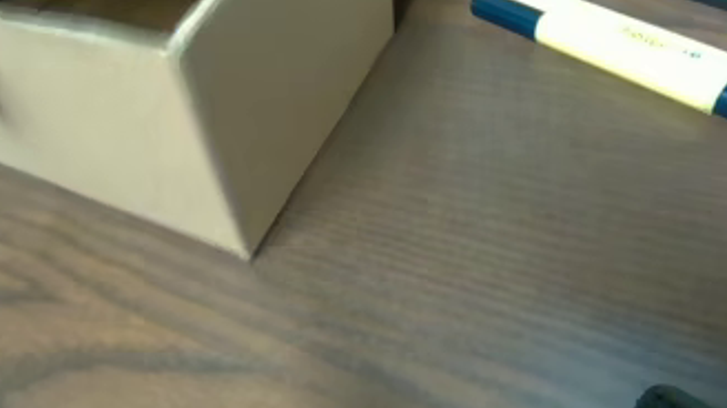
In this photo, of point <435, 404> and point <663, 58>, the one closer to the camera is point <435, 404>.
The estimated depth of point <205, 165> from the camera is 0.22 meters.
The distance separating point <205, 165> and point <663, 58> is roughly 0.18 meters.
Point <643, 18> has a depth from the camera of 0.32 meters.
